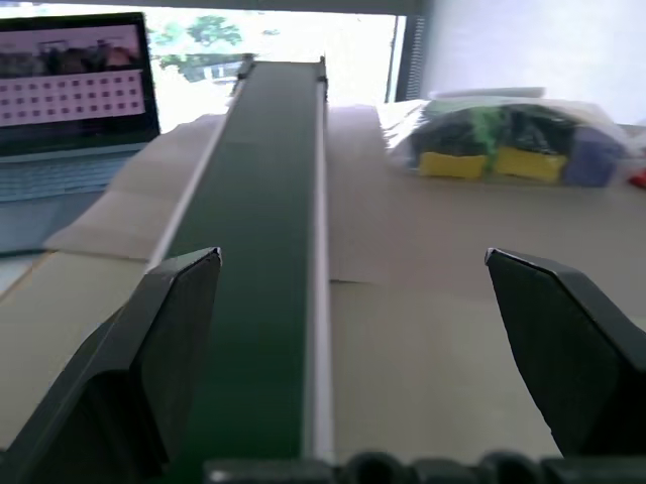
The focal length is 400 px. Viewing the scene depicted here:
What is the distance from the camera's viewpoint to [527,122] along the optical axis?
0.398m

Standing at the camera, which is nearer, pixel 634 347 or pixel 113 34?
pixel 634 347

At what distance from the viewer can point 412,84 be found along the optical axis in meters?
0.767

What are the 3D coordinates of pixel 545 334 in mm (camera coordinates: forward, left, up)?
(79, -45, -18)

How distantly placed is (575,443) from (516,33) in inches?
30.64

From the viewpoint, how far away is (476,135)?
40.8 centimetres

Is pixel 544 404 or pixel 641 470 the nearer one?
pixel 641 470

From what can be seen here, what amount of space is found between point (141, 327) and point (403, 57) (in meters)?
0.824

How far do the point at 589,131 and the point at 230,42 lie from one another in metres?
0.789

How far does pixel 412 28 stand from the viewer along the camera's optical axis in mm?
714

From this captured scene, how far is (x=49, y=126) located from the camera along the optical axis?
26.83 inches

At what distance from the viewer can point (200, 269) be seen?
88 millimetres

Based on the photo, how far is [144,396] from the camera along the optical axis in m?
0.061

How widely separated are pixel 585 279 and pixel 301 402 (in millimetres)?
108

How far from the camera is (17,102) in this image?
26.03 inches

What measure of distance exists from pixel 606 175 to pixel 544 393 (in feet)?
1.408

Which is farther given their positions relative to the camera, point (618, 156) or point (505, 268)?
point (618, 156)

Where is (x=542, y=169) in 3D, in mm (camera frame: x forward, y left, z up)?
(414, -233, 81)

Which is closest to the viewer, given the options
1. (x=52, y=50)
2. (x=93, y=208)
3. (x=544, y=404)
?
(x=544, y=404)

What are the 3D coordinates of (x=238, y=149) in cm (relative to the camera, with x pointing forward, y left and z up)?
(31.6, 6.6, 7.8)

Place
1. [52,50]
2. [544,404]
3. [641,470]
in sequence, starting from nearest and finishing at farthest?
[641,470], [544,404], [52,50]

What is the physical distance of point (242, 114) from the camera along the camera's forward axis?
0.379 metres

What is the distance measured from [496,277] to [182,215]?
19.6cm
